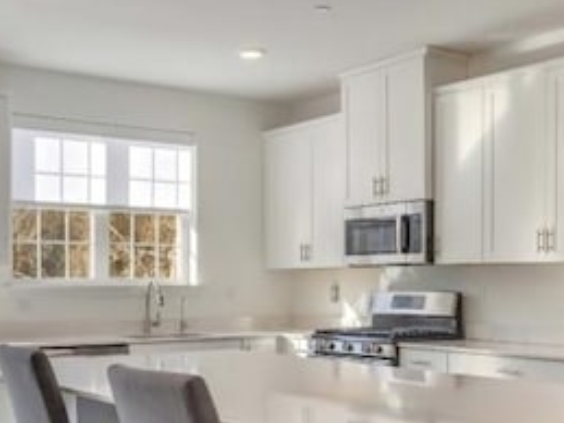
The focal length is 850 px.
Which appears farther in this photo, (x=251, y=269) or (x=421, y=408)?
(x=251, y=269)

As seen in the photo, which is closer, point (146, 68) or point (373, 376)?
point (373, 376)

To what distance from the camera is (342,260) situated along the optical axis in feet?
19.2

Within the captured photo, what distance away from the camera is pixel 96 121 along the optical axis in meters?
5.78

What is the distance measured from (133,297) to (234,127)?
1.53 meters

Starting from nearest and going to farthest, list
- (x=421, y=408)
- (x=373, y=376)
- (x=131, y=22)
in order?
1. (x=421, y=408)
2. (x=373, y=376)
3. (x=131, y=22)

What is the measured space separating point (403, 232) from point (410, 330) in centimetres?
63

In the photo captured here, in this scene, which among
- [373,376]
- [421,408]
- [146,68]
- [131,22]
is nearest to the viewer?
[421,408]

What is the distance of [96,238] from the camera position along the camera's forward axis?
5829 millimetres

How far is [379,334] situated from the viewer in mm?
5174

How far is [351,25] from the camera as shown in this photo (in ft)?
15.7

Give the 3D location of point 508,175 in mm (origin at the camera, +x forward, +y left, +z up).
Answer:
(4891, -1231, 185)

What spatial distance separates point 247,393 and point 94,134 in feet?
11.8

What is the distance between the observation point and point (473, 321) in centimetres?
544

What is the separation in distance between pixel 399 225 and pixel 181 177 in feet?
5.71

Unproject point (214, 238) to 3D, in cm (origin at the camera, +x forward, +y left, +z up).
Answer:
(635, 51, -21)

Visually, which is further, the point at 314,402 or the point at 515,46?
the point at 515,46

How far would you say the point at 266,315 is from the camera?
6597mm

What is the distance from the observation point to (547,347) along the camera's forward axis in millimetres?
4776

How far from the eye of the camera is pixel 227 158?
6464mm

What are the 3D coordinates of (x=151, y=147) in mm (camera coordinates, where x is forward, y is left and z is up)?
(6095, 942, 456)

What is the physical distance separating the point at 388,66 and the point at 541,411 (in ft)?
11.5

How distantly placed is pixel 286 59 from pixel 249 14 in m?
0.97
